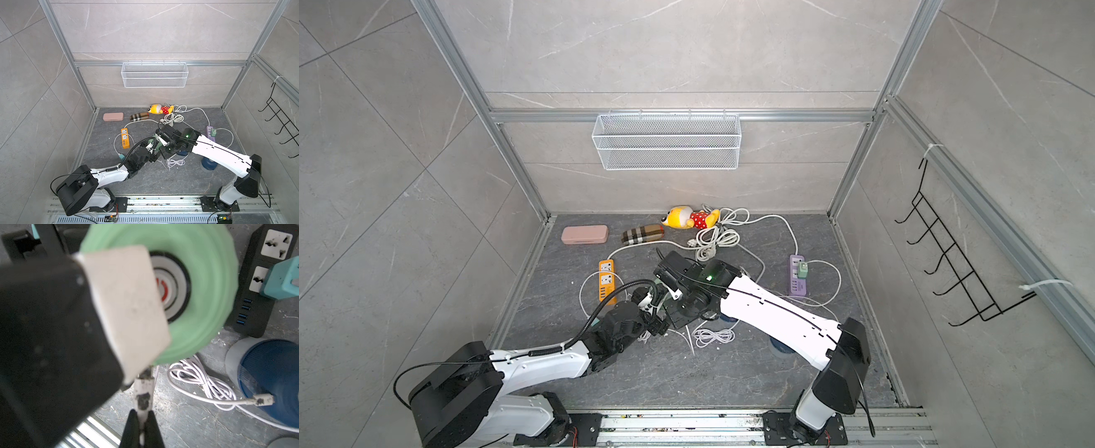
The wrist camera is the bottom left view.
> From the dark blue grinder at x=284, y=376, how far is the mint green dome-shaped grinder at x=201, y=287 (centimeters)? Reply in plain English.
The mint green dome-shaped grinder at x=201, y=287 lies at a distance from the dark blue grinder at x=284, y=376 of about 16.3 centimetres.
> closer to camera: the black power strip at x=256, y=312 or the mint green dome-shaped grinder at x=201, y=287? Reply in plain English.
When the black power strip at x=256, y=312 and the mint green dome-shaped grinder at x=201, y=287 are compared by distance to the camera, the closer is the mint green dome-shaped grinder.
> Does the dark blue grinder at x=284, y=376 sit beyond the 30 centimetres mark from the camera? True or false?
False
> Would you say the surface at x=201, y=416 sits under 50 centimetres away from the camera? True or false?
True
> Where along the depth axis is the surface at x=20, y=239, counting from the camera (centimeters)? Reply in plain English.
The camera is separated from the surface at x=20, y=239 by 8.2 centimetres.
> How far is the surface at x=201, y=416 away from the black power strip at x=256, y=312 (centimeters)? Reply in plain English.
The real-world distance between the surface at x=201, y=416 and the black power strip at x=256, y=312 is approximately 19.2 centimetres.
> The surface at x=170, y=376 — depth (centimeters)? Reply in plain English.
In camera coordinates, the surface at x=170, y=376 has a depth of 28.7 centimetres.
